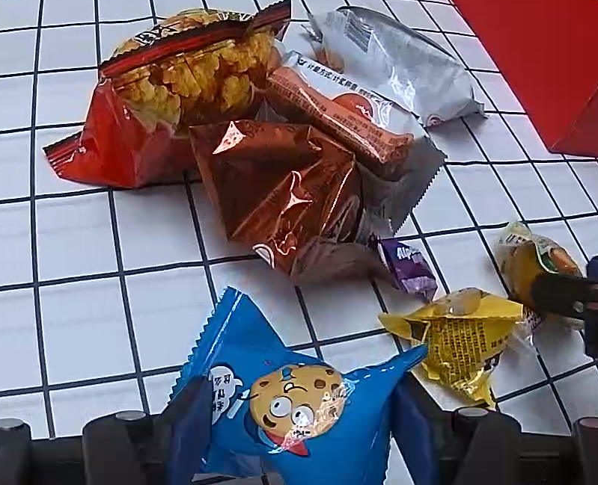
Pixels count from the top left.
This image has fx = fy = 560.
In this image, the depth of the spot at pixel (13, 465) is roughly 7.8 cm.
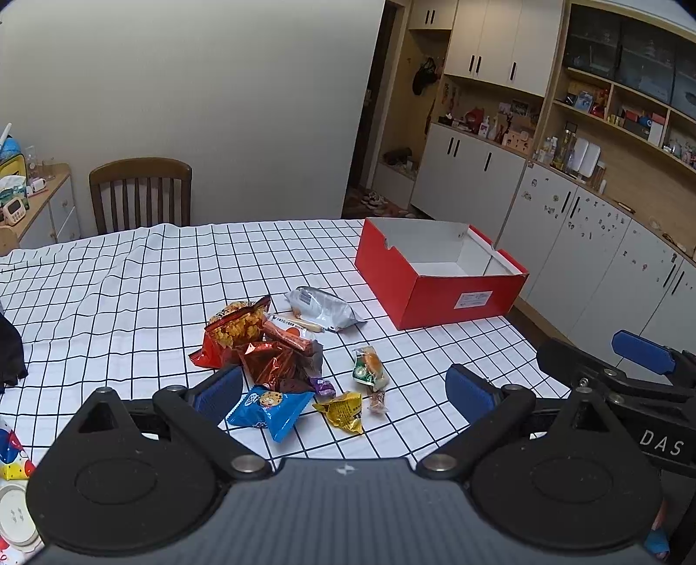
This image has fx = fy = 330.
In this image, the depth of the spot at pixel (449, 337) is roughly 54.4 cm.
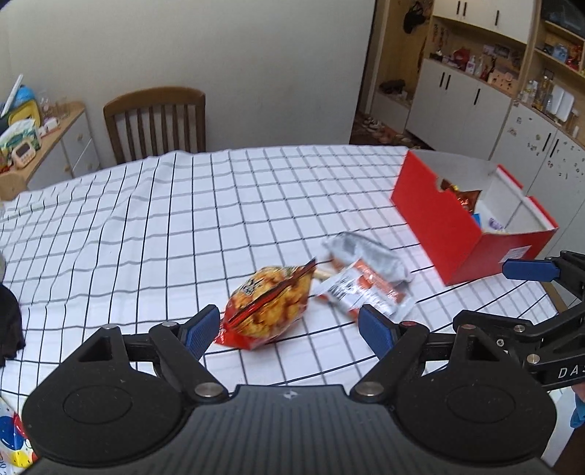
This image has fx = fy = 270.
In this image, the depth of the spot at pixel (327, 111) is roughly 125.4 cm.
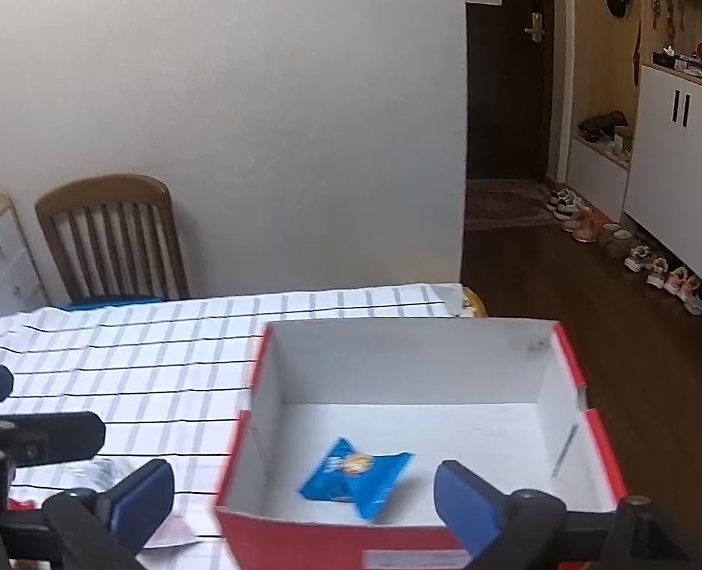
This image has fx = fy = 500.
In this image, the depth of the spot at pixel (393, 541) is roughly 28.5 cm.
